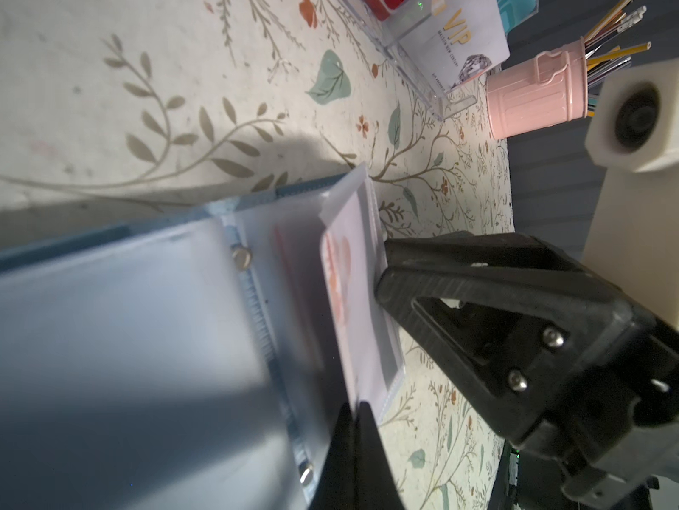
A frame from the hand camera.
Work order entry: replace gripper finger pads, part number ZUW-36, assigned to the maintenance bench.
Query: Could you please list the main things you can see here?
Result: Black gripper, blue binder or folder, white sheets, patterned tablecloth, pink cup with sticks, VIP card
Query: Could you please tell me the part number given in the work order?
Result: ZUW-36
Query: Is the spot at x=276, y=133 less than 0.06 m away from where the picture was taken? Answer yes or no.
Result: No
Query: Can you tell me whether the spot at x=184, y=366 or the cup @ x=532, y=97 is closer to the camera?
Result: spot at x=184, y=366
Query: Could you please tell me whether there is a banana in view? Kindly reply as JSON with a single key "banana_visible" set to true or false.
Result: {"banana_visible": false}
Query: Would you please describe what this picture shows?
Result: A black robotic gripper is near a pale blue binder or folder with white sheets on a table covered in a leaf-and-flower pattern, with a pink cup of pens or similar sticks in the background.
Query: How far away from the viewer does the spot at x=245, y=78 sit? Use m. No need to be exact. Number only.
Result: 0.09
